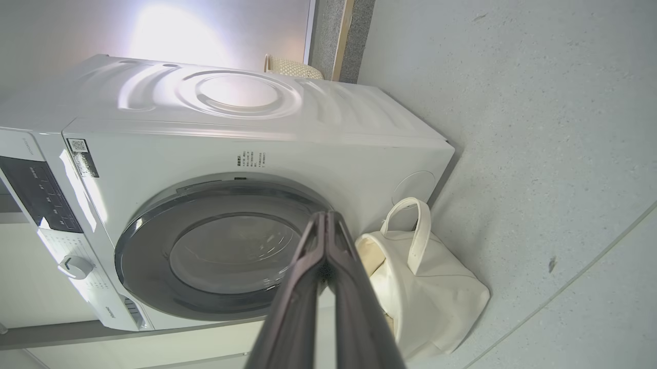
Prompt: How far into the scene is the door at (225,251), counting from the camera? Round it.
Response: 58 cm.

